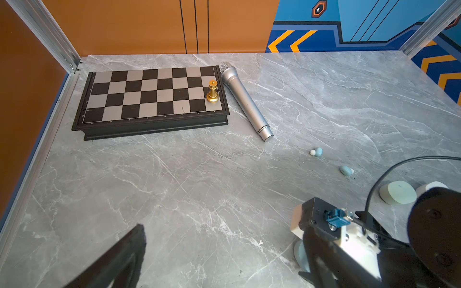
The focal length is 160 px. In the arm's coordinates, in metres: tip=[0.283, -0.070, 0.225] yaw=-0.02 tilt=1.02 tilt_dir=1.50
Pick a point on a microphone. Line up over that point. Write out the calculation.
Microphone: at (243, 99)
Spot straight below the gripper: (212, 243)
Offset right in the picture ≈ 0.064 m
Offset up in the picture ≈ 0.282 m
Picture right, in the arm's axes = (cos(yaw), sin(yaw)) = (cos(-0.02), sin(-0.02)) = (1.000, -0.020)
Picture up, in the arm's axes = (-sin(yaw), cos(yaw)) = (0.020, 1.000)
Move = offset right × picture right + offset up × picture up = 0.064 × (1.000, -0.020) + 0.282 × (0.020, 1.000) = (0.070, 0.281) m
Target = tip + move = (0.283, -0.070) + (0.070, 0.281) = (0.353, 0.211) m
Distance to move = √(0.070² + 0.281²) = 0.290 m
Already lined up (within 0.02 m)? 0.290 ≥ 0.02, so no
